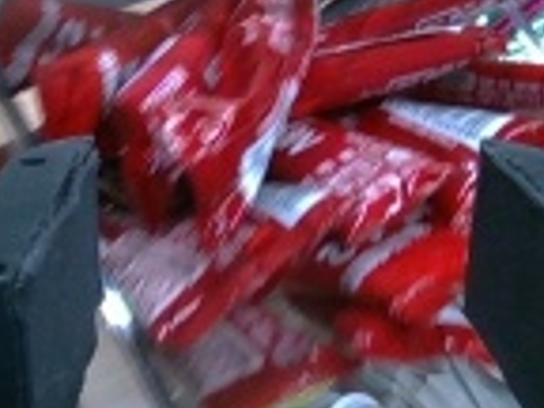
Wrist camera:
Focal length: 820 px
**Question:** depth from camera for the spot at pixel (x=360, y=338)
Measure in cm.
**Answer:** 13.2 cm

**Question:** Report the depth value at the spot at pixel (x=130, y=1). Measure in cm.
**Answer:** 18.2 cm

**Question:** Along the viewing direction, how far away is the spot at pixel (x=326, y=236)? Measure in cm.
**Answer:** 14.6 cm

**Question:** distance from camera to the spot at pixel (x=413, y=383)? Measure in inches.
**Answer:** 11.8 in

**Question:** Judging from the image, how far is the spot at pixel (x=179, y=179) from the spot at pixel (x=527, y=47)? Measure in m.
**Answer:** 0.116 m

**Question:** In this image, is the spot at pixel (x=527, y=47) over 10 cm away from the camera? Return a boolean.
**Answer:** true

